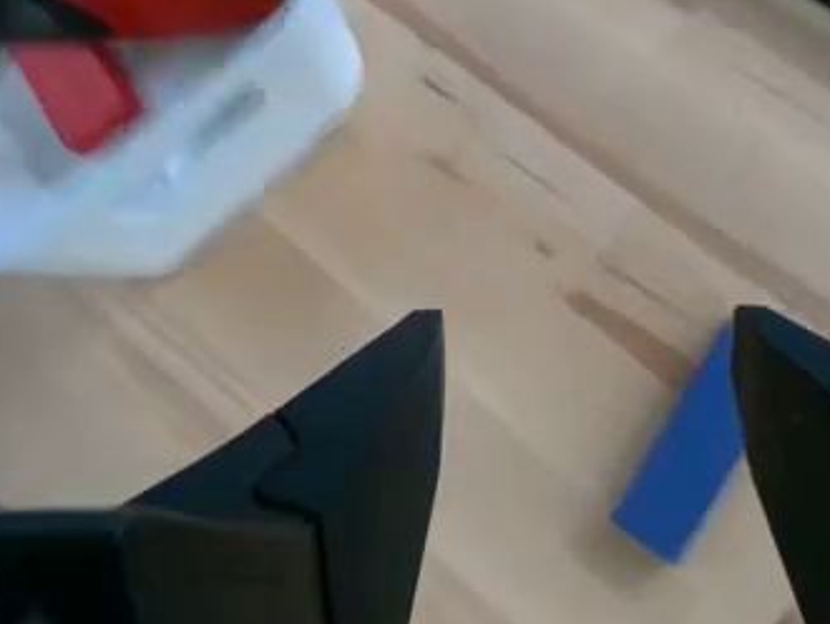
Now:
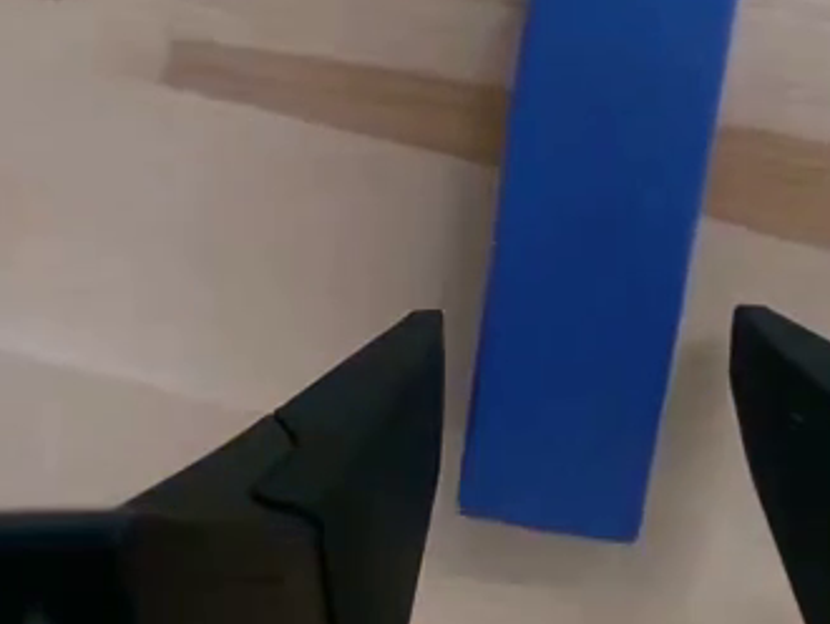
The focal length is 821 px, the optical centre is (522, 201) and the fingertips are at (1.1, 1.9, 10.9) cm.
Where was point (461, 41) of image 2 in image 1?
[687, 339]
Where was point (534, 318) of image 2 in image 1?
[676, 449]
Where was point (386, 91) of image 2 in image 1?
[649, 344]
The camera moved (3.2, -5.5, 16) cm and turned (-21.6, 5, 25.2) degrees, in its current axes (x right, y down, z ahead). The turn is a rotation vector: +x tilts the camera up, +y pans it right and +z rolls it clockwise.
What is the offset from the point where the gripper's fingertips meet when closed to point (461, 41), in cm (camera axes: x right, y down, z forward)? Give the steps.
Match in image 1: (687, 339)
Lens distortion: small
With the camera's turn undone = (687, 339) rotated by (21.6, -5, -25.2) degrees = (593, -34)
Disparity in x = 593 - 461 = 132 px
Pixels from centre = 593 - 522 = 71 px
Depth = (focal length * move right - pixels from centre * move ahead) / disparity = (821 * 3.2 - 71 * 16) / 132 = (2627.2 - 1136) / 132 = 1491.2 / 132 = 11.3 cm
Right of the camera = (x - centre x) * depth / focal length = (461 - 522) * 11.3 / 821 = -0.8 cm
Down from the camera = (y - centre y) * depth / focal length = (41 - 201) * 11.3 / 821 = -2.2 cm
From the fingertips = (right, down, depth) - fingertips = (-0.8, -2.2, 11.3) - (1.1, 1.9, 10.9) = (-1.9, -4.1, 0.4) cm
Between the fingers? no
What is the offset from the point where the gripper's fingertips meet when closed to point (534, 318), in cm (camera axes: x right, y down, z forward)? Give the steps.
Match in image 1: (676, 449)
Lens distortion: small
With the camera's turn undone = (676, 449) rotated by (21.6, -5, -25.2) degrees = (622, 71)
Disparity in y = 71 - 318 = -247 px
Pixels from centre = 71 - 201 = -130 px
Depth = (focal length * move down - pixels from centre * move ahead) / disparity = (821 * (-5.5) - (-130) * 16) / (-247) = (-4515.5 - (-2080)) / (-247) = -2435.5 / (-247) = 9.9 cm
Right of the camera = (x - centre x) * depth / focal length = (534 - 522) * 9.9 / 821 = 0.1 cm
Down from the camera = (y - centre y) * depth / focal length = (318 - 201) * 9.9 / 821 = 1.4 cm
From the fingertips = (right, down, depth) - fingertips = (0.1, 1.4, 9.9) - (1.1, 1.9, 10.9) = (-1.0, -0.5, -1.0) cm
Between the fingers? yes
